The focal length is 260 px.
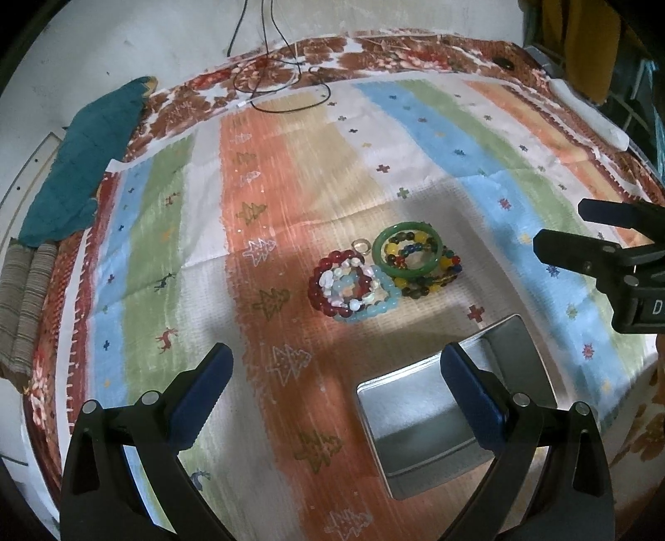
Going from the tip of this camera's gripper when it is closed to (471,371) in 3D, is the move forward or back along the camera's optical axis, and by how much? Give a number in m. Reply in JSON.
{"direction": "back", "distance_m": 0.047}

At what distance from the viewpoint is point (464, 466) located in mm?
160

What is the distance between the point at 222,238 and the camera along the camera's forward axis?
297 millimetres

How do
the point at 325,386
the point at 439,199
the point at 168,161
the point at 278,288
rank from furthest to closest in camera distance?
the point at 168,161 → the point at 439,199 → the point at 278,288 → the point at 325,386

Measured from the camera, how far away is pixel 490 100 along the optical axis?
0.465m

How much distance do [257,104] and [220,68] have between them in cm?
37.6

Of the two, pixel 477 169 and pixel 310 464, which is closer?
pixel 310 464

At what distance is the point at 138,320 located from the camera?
25.5 centimetres

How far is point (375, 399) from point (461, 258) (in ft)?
0.579

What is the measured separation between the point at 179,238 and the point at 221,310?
0.145 meters

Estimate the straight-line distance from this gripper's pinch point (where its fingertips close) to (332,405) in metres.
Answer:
0.105

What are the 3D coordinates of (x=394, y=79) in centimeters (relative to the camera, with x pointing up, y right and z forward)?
(50.5, 14.8, 51.0)

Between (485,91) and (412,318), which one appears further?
(485,91)

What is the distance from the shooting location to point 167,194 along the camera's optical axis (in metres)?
0.360

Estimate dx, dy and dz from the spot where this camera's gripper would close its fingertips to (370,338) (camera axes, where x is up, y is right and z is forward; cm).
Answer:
(-2.5, 3.2, 10.2)

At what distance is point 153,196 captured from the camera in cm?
36.6

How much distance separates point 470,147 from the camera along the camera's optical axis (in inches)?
14.00

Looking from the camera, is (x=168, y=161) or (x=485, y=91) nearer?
(x=168, y=161)

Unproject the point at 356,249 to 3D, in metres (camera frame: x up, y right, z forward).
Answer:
(0.028, 0.021, 0.280)

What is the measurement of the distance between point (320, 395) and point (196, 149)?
0.492 meters

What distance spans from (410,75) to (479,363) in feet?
2.341

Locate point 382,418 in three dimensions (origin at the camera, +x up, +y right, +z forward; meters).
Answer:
(-0.124, 0.040, 0.194)

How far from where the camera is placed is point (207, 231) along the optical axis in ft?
1.003

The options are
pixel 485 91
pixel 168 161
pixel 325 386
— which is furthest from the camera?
pixel 485 91

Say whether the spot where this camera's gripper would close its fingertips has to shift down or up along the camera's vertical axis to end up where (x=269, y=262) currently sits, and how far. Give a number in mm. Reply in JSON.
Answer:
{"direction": "up", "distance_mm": 48}

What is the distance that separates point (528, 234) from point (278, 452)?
1.253ft

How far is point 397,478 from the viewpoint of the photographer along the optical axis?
0.165 m
